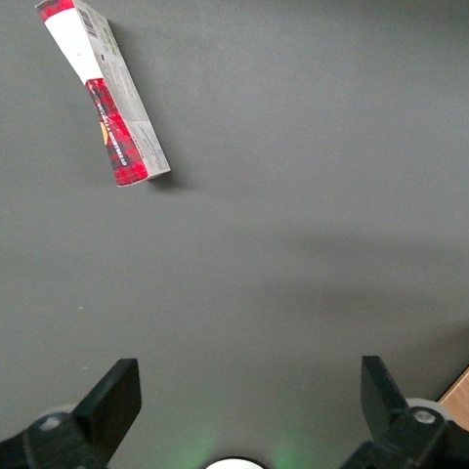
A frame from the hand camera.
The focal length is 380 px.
1. Is the box @ (106, 93) less than 8 in from the gripper's fingertips?
No
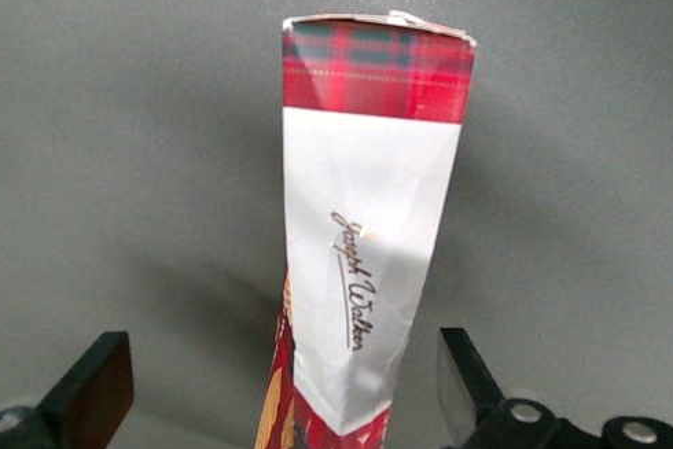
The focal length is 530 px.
2. Is the box @ (364, 242) less than 1 in from the gripper's fingertips?
No
